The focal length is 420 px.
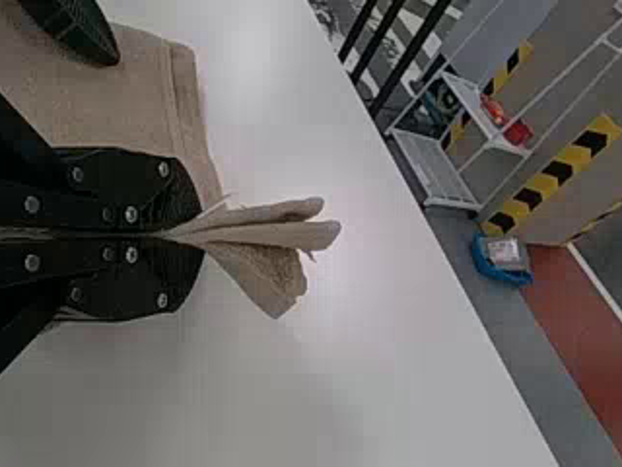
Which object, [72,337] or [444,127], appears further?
[444,127]

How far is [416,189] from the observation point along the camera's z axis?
219.2cm

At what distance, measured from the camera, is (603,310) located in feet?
7.744

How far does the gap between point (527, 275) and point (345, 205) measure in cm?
185.4

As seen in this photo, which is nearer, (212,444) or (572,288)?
(212,444)

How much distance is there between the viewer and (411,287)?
0.413 m

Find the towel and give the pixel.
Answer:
(263,277)

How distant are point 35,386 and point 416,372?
262 mm

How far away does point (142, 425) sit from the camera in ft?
0.787

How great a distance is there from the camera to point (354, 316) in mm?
358

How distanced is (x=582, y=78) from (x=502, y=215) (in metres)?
0.729

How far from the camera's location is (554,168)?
190.7 cm

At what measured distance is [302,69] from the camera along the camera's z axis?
0.616 m

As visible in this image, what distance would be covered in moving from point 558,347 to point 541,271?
0.530 meters

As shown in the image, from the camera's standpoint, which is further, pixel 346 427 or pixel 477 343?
pixel 477 343

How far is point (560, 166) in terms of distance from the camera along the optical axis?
1.889 m

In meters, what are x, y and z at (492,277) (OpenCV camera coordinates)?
(0.883, 0.213, 1.978)

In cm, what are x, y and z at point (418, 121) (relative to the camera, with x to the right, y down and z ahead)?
(71.3, -73.6, 272.3)
